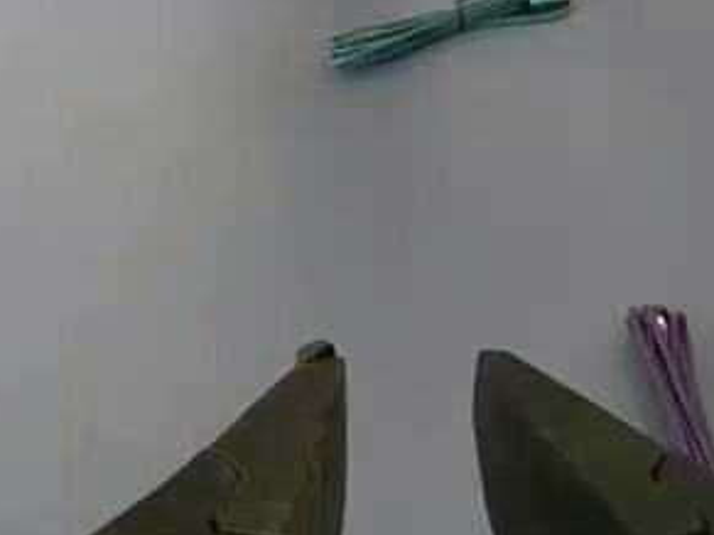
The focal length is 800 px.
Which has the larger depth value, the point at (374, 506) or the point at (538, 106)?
point at (538, 106)

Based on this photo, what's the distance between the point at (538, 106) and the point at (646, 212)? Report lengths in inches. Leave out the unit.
4.0

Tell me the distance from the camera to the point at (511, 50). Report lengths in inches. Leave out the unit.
20.6

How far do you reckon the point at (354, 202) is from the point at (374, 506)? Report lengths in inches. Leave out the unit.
6.9

